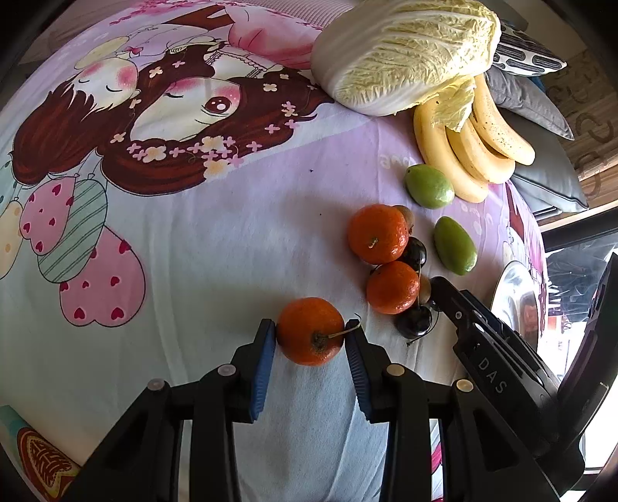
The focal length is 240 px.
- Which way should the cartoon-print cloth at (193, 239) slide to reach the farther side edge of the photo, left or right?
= right
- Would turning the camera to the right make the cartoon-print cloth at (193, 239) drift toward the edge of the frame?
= yes
